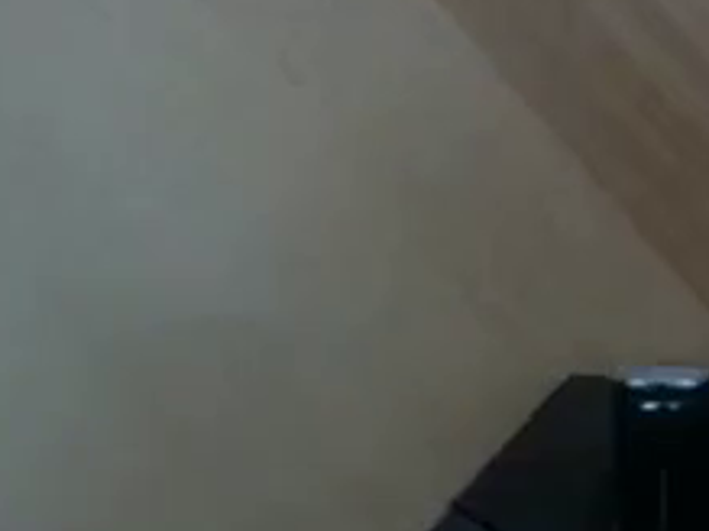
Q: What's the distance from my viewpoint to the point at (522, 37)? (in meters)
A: 0.086
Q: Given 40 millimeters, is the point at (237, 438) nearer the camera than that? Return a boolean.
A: false
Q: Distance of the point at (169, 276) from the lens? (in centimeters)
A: 9.3
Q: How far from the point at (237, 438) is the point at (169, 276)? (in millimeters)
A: 15
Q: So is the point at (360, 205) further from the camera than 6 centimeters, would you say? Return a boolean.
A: true
